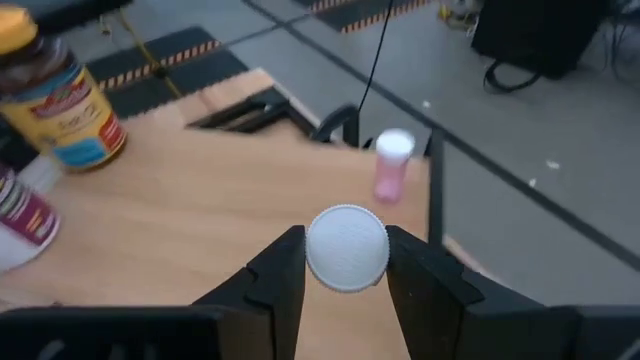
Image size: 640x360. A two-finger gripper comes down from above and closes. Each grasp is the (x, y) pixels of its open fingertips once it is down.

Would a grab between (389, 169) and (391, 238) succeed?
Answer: No

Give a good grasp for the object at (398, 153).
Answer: [[360, 165], [421, 174]]

